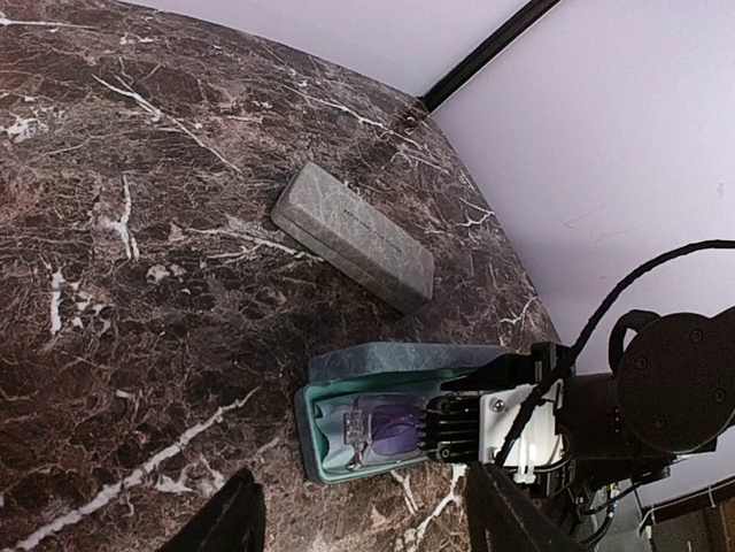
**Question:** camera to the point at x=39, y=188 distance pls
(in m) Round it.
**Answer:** About 0.20 m.

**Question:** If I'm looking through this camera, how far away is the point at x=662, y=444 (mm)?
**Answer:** About 113 mm.

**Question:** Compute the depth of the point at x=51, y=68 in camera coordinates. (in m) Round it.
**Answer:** About 0.23 m.

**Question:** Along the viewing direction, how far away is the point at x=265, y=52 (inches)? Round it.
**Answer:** About 18 in.

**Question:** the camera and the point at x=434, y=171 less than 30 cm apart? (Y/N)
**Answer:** N.

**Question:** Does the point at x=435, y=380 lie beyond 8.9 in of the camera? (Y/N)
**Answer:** Y.

